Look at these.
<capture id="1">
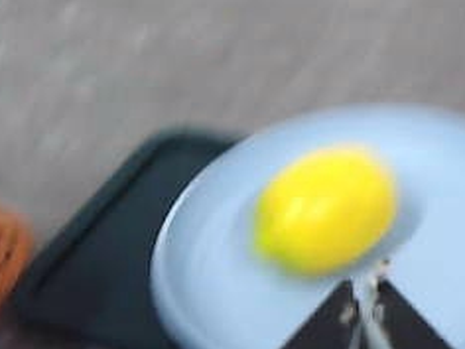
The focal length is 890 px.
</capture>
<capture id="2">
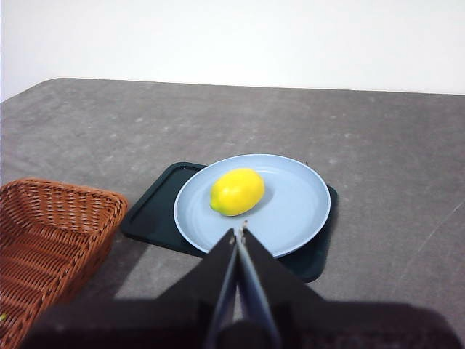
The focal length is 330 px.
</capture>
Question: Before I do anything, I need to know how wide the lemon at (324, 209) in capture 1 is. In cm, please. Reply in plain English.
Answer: Something like 7.1 centimeters.

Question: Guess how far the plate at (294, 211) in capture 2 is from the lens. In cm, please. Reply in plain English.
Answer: Close to 42.3 centimeters.

